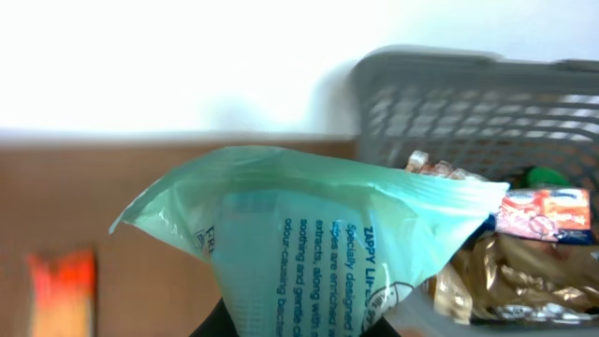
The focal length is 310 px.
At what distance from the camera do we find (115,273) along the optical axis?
1.560ft

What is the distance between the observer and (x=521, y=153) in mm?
487

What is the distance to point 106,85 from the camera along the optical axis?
46.1 cm

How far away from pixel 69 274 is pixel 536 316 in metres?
0.639

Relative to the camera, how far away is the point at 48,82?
449 mm

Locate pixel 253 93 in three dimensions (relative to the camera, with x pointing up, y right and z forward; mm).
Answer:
(123, -79, 495)

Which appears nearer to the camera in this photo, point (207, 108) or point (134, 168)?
point (207, 108)

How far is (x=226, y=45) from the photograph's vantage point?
424 millimetres

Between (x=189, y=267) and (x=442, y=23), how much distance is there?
53.2 cm

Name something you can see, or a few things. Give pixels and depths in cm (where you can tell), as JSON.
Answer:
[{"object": "mint-green pouch", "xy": [309, 233]}, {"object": "orange-red packet", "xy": [60, 280], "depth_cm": 46.7}]

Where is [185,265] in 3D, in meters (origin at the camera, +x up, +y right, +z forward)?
(-0.155, -0.187, 0.488)

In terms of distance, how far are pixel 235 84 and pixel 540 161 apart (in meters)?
0.504

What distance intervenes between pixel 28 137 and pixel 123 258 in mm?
289

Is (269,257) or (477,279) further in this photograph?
(477,279)

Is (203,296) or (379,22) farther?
(203,296)

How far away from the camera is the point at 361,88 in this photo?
1.208 ft

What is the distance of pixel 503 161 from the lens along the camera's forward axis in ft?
1.628

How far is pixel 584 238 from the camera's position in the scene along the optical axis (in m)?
0.390
